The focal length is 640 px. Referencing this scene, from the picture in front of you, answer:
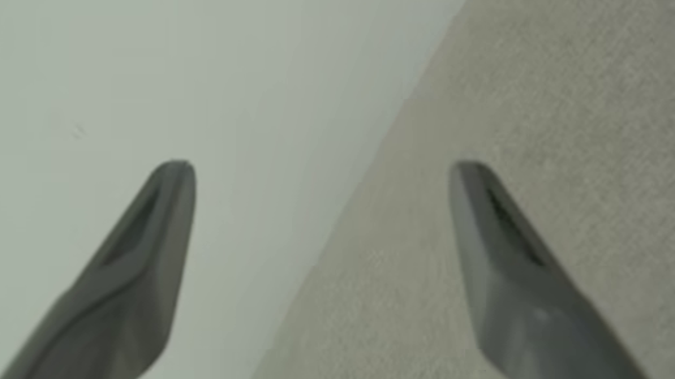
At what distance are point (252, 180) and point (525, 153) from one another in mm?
479

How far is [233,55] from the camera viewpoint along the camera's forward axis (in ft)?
2.044

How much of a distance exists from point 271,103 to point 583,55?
435mm

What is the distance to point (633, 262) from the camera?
206 millimetres

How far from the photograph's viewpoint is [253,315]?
86.7 cm

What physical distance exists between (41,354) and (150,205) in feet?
0.096

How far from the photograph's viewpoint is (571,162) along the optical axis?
0.247 metres

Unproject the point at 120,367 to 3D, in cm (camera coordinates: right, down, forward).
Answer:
(-2.7, 2.2, 8.0)

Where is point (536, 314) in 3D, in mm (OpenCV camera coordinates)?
(24, 15, 79)

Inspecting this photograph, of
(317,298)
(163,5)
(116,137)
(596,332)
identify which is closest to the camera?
(596,332)

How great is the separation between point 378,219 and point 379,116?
0.258 meters

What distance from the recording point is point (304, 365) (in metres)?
0.485

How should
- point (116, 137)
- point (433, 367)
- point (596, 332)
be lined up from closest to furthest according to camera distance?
1. point (596, 332)
2. point (433, 367)
3. point (116, 137)

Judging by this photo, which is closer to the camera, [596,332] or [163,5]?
[596,332]

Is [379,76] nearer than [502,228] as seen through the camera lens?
No

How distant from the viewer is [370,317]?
0.389 metres

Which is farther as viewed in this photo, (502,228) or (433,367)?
(433,367)

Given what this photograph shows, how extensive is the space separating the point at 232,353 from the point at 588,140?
29.91 inches

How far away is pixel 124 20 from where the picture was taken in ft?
1.961

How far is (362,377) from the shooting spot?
373mm

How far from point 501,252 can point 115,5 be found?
58.3cm

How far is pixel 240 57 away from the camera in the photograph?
625 millimetres

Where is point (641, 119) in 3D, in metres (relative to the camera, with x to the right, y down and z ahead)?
(0.104, -0.024, 0.219)
